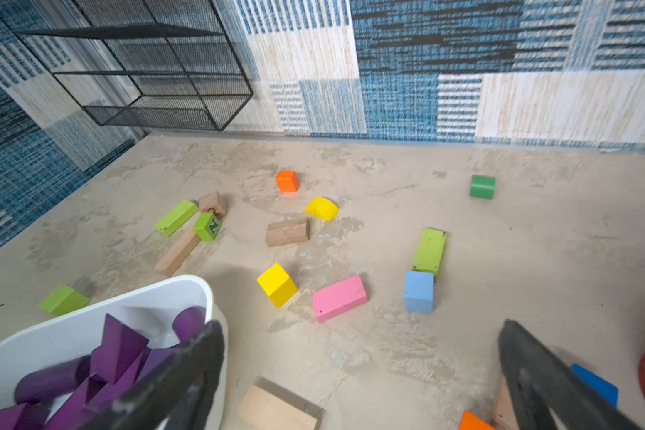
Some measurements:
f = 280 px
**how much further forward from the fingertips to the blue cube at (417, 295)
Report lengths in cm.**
15 cm.

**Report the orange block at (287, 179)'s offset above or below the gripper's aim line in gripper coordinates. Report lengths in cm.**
12 cm down.

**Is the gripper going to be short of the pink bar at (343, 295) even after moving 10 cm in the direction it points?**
Yes.

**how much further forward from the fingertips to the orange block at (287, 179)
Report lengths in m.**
0.36 m.

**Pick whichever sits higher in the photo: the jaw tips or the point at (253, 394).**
The jaw tips.

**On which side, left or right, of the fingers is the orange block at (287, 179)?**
Left.

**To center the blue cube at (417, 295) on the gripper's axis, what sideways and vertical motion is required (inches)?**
2 in to the right, then 6 in down.

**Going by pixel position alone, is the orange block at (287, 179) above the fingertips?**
Yes.

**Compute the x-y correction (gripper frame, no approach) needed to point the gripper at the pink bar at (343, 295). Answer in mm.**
24 mm to the left, then 165 mm down.

